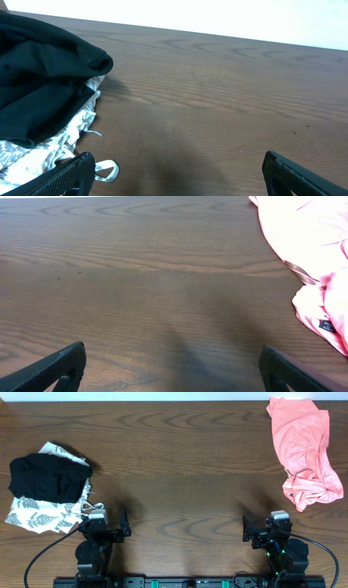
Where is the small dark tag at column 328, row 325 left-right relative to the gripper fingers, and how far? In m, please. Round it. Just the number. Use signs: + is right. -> +0.19
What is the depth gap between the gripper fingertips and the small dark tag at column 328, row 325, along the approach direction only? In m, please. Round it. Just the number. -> 0.11
